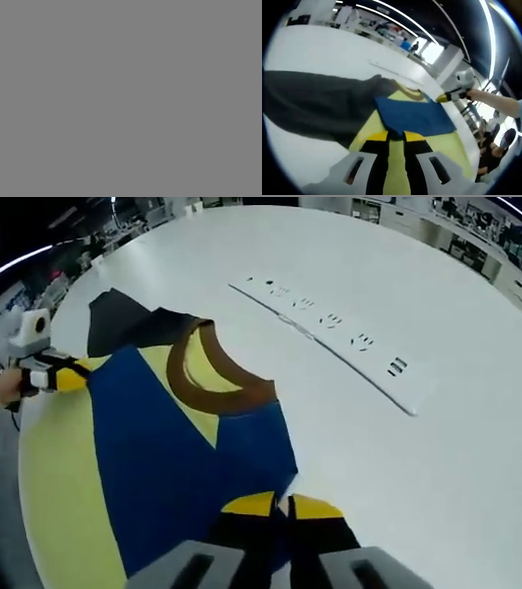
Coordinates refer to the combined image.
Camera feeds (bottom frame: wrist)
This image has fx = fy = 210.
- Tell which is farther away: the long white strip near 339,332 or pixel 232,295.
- pixel 232,295
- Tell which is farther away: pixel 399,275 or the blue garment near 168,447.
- pixel 399,275
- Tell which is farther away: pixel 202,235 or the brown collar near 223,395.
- pixel 202,235
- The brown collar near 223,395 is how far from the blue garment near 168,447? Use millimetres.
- approximately 65 mm
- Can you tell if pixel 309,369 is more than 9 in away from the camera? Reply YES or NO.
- NO
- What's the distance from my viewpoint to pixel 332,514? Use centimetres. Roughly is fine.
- approximately 8 cm
